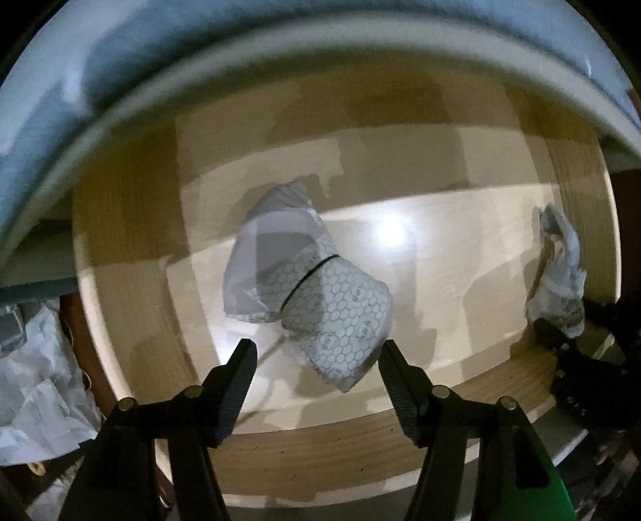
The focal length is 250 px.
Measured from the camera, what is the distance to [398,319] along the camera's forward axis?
0.15 metres

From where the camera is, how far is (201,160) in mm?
136

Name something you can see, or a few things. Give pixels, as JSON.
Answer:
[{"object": "wooden drawer", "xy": [132, 249]}, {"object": "honeycomb-print underwear", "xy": [321, 297]}]

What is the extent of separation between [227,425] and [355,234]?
0.12 metres

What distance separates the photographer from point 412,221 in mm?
144

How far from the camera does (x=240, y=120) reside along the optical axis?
0.13m

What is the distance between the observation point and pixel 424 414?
0.221 feet

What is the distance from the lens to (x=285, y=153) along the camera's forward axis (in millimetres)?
138

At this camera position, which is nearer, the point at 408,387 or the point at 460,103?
the point at 408,387

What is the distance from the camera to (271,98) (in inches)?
5.23

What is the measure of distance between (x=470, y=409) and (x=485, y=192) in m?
0.15

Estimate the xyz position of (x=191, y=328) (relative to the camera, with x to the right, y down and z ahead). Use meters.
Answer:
(-0.084, 0.036, 0.147)

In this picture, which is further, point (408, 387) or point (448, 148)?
point (448, 148)

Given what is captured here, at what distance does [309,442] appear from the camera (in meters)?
0.14

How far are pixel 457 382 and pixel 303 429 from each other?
0.12 m

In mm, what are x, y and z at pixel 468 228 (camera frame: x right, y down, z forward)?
(103, -31, 144)

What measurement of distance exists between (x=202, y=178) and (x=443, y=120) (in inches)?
6.77
